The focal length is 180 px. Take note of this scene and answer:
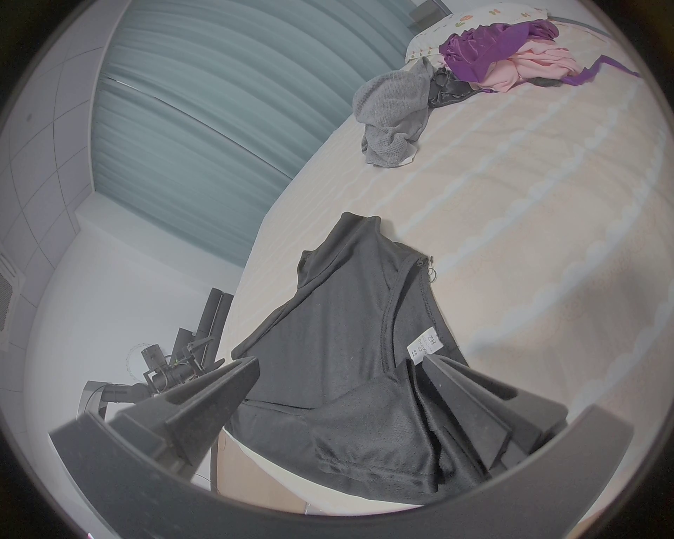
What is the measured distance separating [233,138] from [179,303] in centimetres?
196.2

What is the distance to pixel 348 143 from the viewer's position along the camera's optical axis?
58.3 centimetres

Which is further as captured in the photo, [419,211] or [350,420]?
[419,211]

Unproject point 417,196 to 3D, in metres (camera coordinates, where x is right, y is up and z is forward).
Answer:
(0.109, 0.098, 0.221)

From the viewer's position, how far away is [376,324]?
0.608 ft

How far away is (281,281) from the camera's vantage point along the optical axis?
0.477 meters

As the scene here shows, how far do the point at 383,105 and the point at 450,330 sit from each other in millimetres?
369

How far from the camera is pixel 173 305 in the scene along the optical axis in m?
1.747

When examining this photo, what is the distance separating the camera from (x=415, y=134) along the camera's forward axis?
272mm

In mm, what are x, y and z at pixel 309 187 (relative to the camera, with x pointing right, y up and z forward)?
(-109, 334, 697)

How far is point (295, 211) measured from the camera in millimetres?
693

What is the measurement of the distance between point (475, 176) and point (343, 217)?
193mm

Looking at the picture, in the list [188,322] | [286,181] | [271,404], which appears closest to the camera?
[271,404]

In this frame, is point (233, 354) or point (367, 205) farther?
point (233, 354)

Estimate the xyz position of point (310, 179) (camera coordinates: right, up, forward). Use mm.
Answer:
(-115, 401, 757)

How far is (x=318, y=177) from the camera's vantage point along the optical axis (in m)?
0.664

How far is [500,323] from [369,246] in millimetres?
172

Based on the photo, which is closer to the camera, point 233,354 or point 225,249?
point 233,354

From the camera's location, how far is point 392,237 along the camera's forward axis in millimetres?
229

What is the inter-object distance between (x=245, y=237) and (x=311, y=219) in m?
1.968

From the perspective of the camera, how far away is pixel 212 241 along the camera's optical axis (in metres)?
2.148

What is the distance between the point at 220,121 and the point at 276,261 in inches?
57.35

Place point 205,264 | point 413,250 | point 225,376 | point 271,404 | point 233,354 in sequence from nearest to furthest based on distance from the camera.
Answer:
point 225,376 < point 413,250 < point 271,404 < point 233,354 < point 205,264
